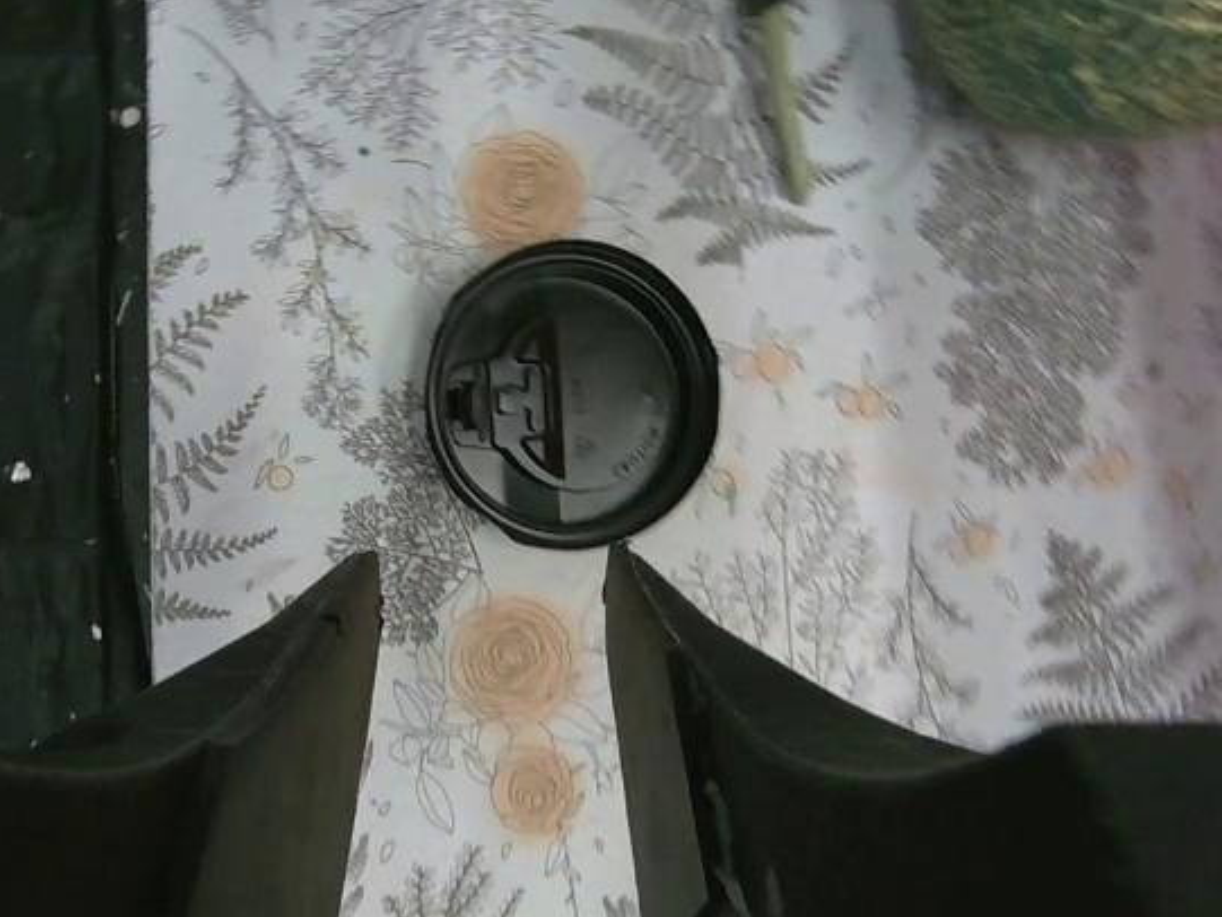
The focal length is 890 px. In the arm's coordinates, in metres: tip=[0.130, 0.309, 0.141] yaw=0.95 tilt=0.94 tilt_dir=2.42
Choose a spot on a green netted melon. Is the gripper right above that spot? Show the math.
Green netted melon: at (1078, 28)
Where the gripper would land: (438, 543)
Error right in the image ≈ 0.153 m
Error up in the image ≈ 0.132 m
Image right, in the arm's axes = (cos(yaw), sin(yaw)) = (cos(0.95), sin(0.95)) = (0.582, 0.813)
Image up, in the arm's axes = (-sin(yaw), cos(yaw)) = (-0.813, 0.582)
Move = error right × image right + error up × image up = 0.153 × (0.582, 0.813) + 0.132 × (-0.813, 0.582) = (-0.018, 0.201) m
New position = tip + move = (0.130, 0.309) + (-0.018, 0.201) = (0.112, 0.510) m
Distance to move = √((-0.018)² + 0.201²) = 0.202 m
Lined up (within 0.02 m)? 0.202 ≥ 0.02, so no
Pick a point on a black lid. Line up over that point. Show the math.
Black lid: at (572, 385)
Where the gripper would land: (438, 543)
Error right in the image ≈ 0.041 m
Error up in the image ≈ 0.050 m
Image right, in the arm's axes = (cos(yaw), sin(yaw)) = (cos(0.95), sin(0.95)) = (0.582, 0.813)
Image up, in the arm's axes = (-sin(yaw), cos(yaw)) = (-0.813, 0.582)
Move = error right × image right + error up × image up = 0.041 × (0.582, 0.813) + 0.050 × (-0.813, 0.582) = (-0.017, 0.062) m
New position = tip + move = (0.130, 0.309) + (-0.017, 0.062) = (0.113, 0.371) m
Distance to move = √((-0.017)² + 0.062²) = 0.064 m
Lined up already (within 0.02 m)? 0.064 ≥ 0.02, so no
